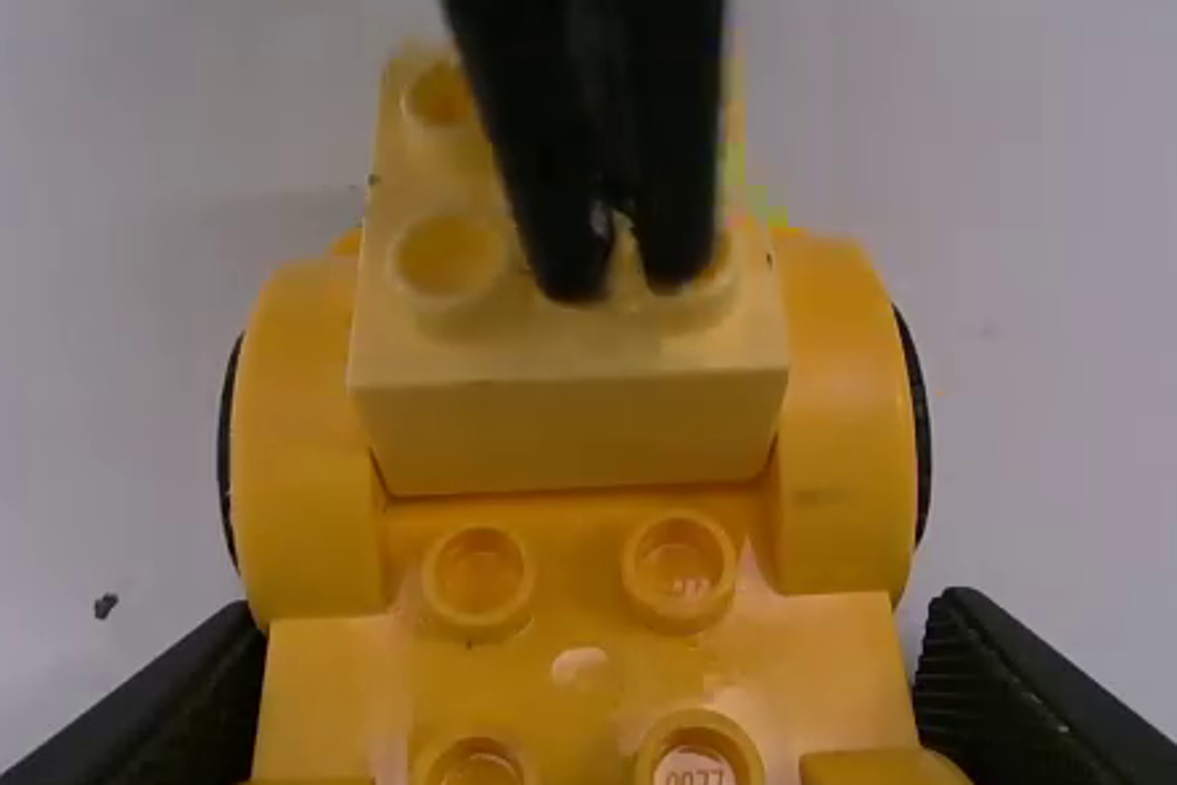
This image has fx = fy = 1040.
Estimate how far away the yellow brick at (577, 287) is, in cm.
7.6
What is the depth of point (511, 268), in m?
0.074
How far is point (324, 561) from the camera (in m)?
0.081
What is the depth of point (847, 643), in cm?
8.1
